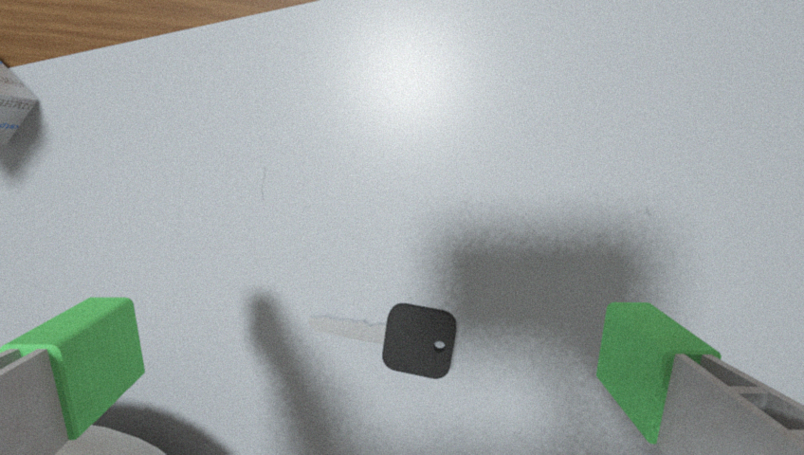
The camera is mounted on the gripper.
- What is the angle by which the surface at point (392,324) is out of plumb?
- approx. 90 degrees
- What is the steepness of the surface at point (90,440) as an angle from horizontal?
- approx. 67 degrees
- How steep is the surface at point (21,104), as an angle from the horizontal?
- approx. 90 degrees
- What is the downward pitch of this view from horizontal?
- approx. 78 degrees
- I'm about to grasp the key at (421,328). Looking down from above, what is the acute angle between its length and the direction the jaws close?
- approx. 7 degrees
